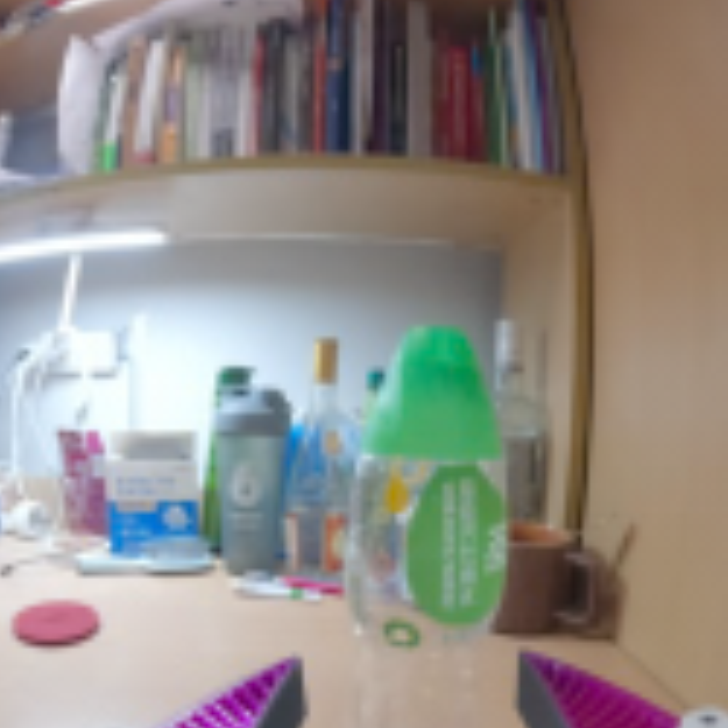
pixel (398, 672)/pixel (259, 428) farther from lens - pixel (259, 428)
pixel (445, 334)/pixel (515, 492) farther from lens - pixel (515, 492)
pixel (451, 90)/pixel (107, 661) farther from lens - pixel (451, 90)
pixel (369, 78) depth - 518 mm
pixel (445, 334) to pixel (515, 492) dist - 420 mm
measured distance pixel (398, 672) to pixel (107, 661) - 279 mm
